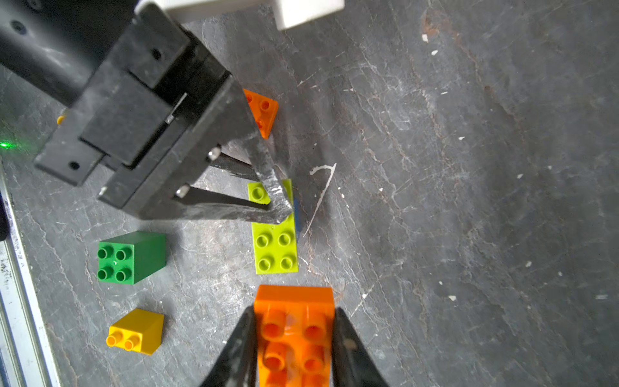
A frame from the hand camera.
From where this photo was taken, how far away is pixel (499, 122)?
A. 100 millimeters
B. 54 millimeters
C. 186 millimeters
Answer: C.
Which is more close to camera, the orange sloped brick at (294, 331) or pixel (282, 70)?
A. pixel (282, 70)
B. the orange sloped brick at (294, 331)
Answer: B.
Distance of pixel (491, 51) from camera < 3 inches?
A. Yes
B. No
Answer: B.
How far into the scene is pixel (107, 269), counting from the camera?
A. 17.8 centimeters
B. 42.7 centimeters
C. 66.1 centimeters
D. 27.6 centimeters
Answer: A.
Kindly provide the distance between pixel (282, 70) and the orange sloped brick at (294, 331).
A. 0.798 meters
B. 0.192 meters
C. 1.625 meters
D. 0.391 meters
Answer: B.
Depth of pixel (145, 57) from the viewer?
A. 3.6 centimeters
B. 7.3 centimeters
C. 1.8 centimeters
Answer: B.
